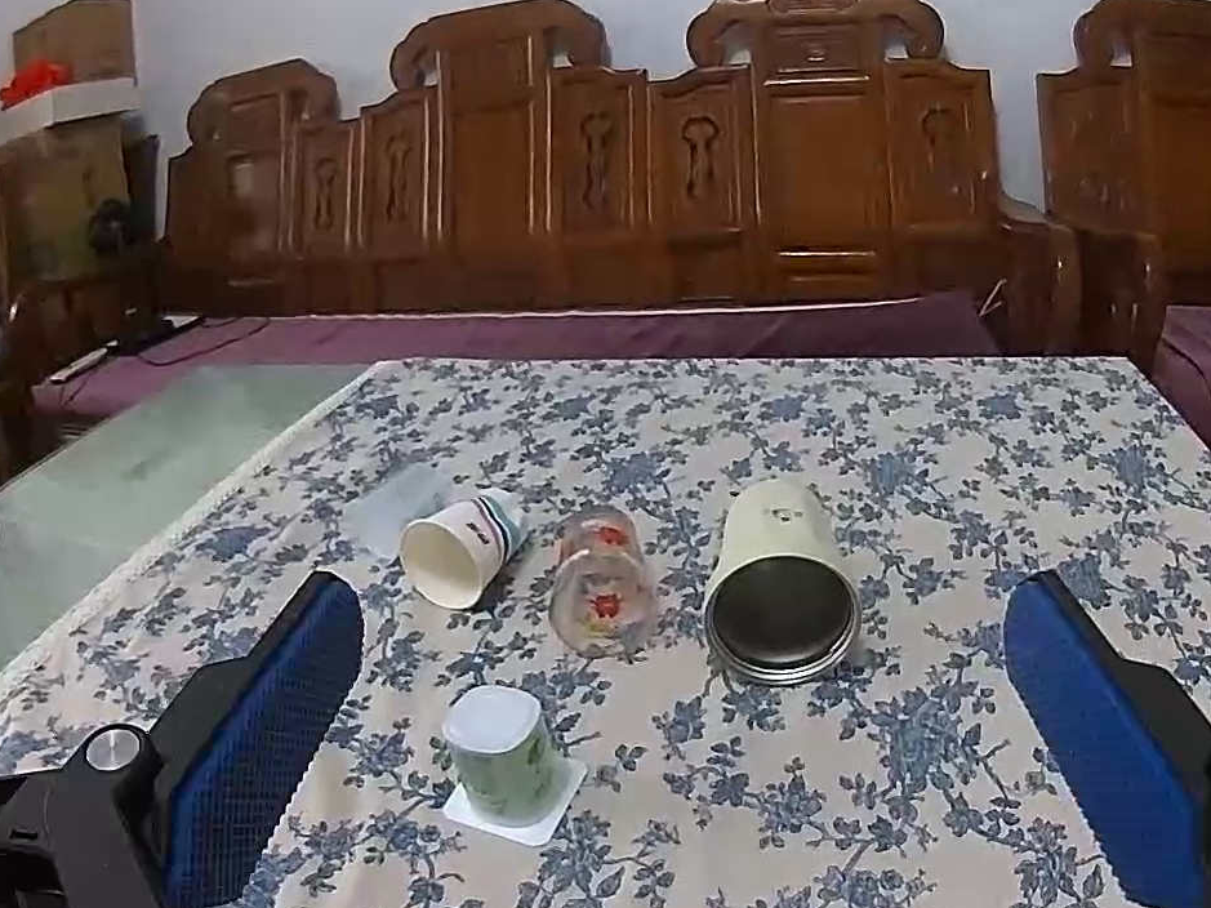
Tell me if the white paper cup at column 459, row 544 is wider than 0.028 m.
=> Yes
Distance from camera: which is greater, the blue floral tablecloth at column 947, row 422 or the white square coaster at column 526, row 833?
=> It's the blue floral tablecloth.
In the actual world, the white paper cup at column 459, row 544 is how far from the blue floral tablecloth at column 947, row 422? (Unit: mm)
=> approx 491 mm
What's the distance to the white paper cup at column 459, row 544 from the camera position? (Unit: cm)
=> 52.2 cm or so.
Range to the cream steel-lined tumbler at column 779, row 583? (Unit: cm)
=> 47.3 cm, roughly.
